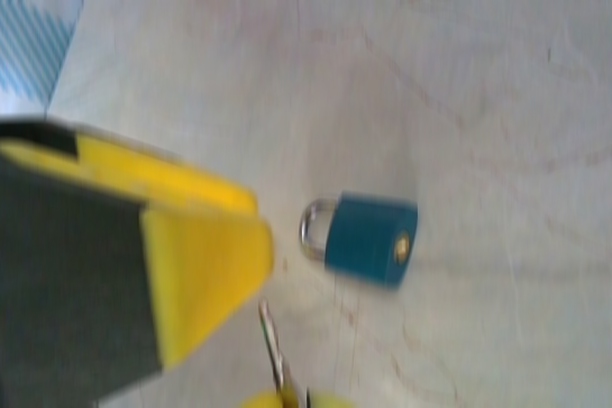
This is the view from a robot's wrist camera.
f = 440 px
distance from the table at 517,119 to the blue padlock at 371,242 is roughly 0.050 meters
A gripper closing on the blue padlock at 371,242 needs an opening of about 0.024 meters.
